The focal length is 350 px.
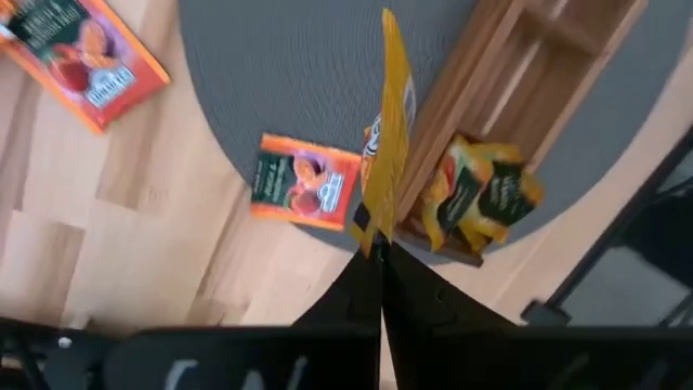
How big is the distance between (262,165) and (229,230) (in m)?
0.064

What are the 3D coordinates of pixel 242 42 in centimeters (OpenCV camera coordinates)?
(-7.0, -10.1, 22.7)

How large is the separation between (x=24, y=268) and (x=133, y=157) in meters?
0.129

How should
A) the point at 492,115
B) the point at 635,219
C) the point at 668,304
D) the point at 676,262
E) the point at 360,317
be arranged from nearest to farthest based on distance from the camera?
the point at 360,317 < the point at 492,115 < the point at 635,219 < the point at 676,262 < the point at 668,304

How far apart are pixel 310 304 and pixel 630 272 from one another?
34.5 centimetres

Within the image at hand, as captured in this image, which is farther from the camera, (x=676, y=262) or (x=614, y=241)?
(x=676, y=262)

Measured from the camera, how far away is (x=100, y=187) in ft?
0.824

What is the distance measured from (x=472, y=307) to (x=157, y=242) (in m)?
0.273

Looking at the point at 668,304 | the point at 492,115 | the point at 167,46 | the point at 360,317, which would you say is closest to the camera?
the point at 360,317

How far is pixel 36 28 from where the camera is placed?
20.6 cm

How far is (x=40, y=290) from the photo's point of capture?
276 mm

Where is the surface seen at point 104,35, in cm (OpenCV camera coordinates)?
(-15.0, -10.0, 21.2)

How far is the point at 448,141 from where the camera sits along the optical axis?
23.0 cm

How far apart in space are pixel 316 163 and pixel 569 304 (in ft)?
1.059

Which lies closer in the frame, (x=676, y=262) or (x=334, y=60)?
(x=334, y=60)

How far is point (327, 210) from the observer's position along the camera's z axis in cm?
27.9

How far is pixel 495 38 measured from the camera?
204 mm

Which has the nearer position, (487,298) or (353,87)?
(353,87)

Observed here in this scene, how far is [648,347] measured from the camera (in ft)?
0.114

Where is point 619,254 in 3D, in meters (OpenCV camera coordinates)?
(0.281, 0.058, 0.361)

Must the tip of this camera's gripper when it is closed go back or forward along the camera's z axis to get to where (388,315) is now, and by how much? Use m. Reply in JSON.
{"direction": "back", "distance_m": 0.022}

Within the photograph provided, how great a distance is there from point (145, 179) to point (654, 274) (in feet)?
1.683

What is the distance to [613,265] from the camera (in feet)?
1.204

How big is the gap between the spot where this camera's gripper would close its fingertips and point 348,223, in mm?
179

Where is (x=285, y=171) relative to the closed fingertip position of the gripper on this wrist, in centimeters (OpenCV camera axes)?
(-5.8, -3.9, 15.2)

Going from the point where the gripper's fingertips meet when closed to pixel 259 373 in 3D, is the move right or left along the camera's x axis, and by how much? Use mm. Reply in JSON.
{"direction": "left", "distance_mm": 19}

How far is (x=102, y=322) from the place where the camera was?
0.973ft
